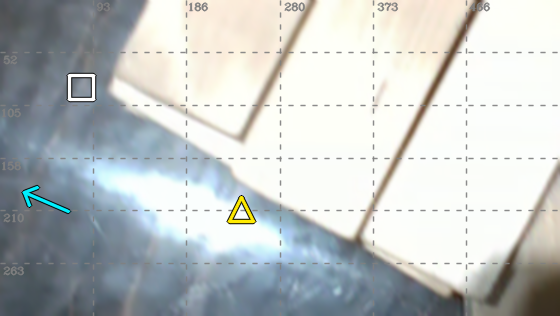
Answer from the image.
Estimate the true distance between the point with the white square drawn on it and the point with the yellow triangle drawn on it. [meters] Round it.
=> The distance of the point with the white square drawn on it from the point with the yellow triangle drawn on it is about 0.05m.
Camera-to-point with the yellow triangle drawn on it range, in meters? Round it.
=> The distance between the camera and the point with the yellow triangle drawn on it comes out to 0.24m.
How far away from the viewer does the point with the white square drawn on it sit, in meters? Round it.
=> The picture puts the point with the white square drawn on it at a depth of 0.24m.
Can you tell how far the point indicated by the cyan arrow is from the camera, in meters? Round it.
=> The point indicated by the cyan arrow sits 0.24m from the camera.
